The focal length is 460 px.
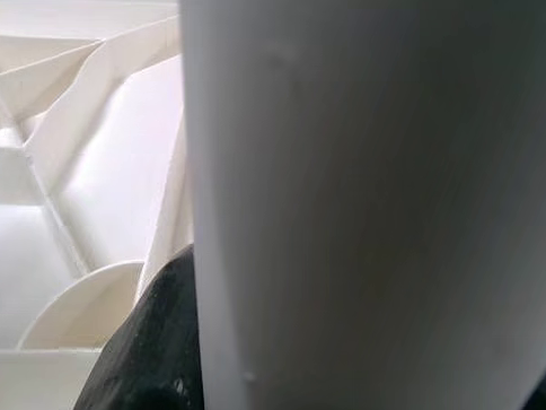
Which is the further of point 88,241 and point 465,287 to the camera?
point 88,241

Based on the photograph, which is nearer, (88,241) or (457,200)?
(457,200)

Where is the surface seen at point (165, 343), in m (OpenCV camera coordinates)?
(-0.014, 0.018, 0.060)

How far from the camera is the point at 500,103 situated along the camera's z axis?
4.5cm

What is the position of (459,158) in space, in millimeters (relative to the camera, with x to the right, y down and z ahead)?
(19, -5, 47)

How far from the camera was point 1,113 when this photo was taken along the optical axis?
0.270m

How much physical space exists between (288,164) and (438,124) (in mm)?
16

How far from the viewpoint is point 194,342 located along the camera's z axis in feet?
0.200

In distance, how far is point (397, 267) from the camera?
0.053 m

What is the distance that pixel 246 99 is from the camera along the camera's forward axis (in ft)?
0.162

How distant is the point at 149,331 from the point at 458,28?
0.169 ft

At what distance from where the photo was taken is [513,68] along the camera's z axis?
0.144 ft

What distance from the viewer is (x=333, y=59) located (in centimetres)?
4.5

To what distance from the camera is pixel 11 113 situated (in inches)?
10.92

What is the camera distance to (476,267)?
0.053m

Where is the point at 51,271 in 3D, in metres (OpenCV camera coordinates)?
(-0.087, 0.026, 0.178)

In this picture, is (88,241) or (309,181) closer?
(309,181)

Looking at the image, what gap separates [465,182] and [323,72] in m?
0.019

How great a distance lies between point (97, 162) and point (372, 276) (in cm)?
22.4
